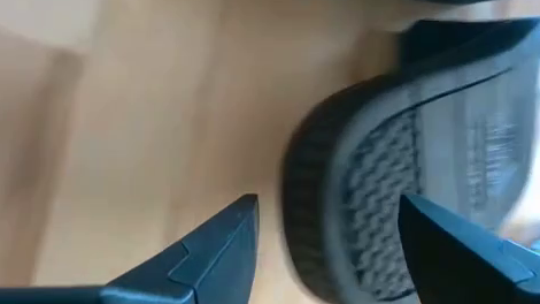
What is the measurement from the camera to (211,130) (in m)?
0.146

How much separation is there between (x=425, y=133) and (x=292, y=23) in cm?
7.5

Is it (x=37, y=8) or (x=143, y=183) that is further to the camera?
(x=143, y=183)

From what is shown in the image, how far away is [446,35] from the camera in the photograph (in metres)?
0.197

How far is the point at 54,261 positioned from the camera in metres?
0.119

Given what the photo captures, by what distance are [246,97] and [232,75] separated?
0.035 ft

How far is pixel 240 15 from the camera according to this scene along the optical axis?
15.0 cm

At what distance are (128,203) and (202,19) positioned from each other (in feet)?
0.235

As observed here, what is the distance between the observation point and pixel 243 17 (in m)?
0.150

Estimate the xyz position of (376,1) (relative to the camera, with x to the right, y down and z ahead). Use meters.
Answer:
(0.058, -0.082, 0.197)

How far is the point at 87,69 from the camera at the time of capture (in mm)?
120

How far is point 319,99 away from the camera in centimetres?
17.8

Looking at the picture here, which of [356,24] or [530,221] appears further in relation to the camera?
[530,221]

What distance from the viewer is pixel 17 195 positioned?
0.368 ft

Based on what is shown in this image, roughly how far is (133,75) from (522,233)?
378 millimetres

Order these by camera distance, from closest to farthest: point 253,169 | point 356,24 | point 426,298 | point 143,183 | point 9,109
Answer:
point 426,298, point 9,109, point 143,183, point 253,169, point 356,24

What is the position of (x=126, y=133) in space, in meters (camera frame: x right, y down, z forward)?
(-0.047, -0.006, 0.128)

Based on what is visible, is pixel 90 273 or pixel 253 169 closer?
pixel 90 273

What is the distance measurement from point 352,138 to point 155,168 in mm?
69

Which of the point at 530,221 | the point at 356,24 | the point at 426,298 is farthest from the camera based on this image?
the point at 530,221

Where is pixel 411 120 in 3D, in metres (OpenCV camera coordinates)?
(0.055, -0.012, 0.140)

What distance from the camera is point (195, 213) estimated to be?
0.145 m
